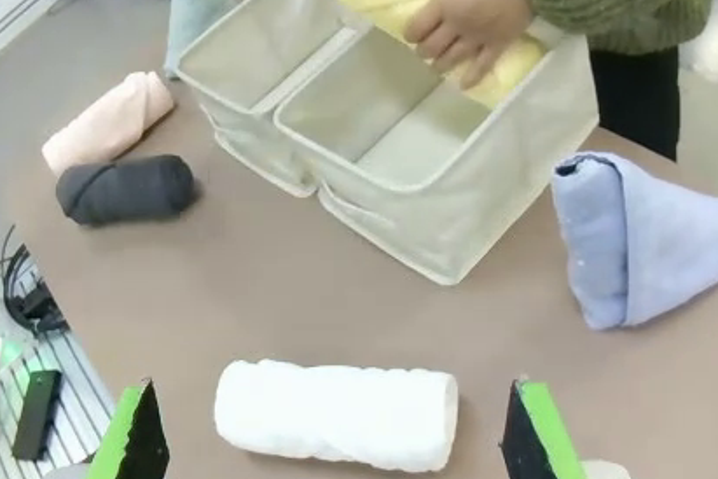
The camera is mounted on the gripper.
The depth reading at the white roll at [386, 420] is 474 millimetres.
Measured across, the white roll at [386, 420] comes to 80 millimetres.
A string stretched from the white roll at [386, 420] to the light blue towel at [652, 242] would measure 250 millimetres.
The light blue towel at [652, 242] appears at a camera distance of 446 millimetres.
